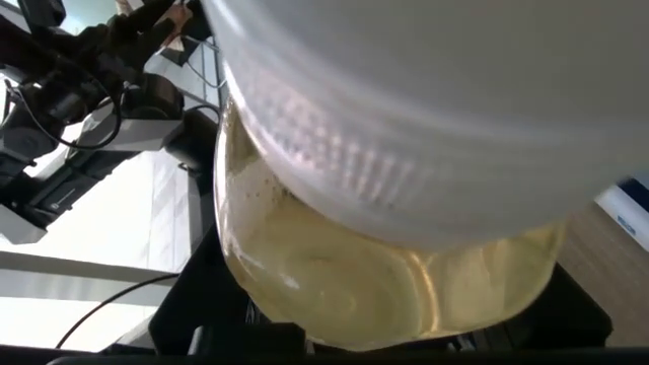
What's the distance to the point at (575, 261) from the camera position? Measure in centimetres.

Its depth is about 36 centimetres.

